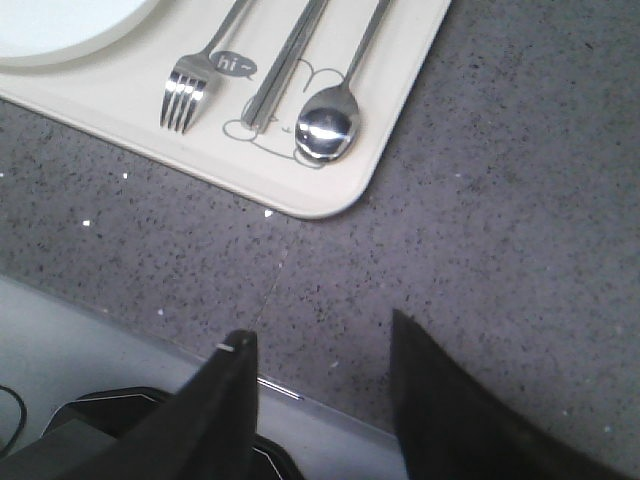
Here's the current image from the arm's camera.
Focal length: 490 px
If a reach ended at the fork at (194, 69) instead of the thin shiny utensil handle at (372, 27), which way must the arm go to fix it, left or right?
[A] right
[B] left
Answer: [A]
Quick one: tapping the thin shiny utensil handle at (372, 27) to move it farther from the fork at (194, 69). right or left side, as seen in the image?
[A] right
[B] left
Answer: [B]
